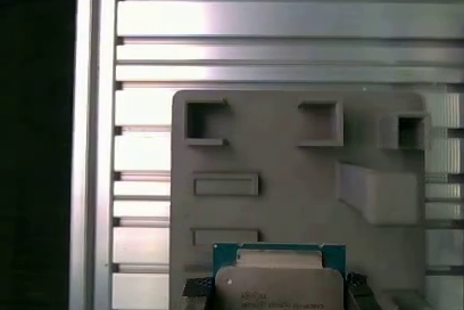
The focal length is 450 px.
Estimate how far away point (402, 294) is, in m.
0.380
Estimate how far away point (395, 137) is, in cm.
34.9
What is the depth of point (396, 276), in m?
0.383
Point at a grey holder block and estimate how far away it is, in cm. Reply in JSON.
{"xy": [384, 198], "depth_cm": 24.8}
